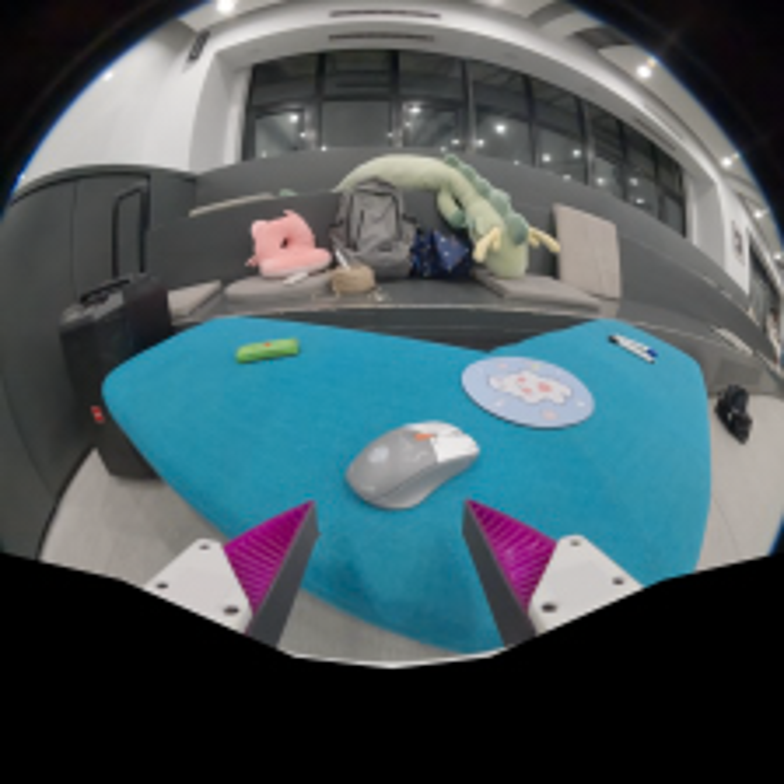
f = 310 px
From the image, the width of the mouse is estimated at 0.060 meters.
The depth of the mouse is 0.238 meters.
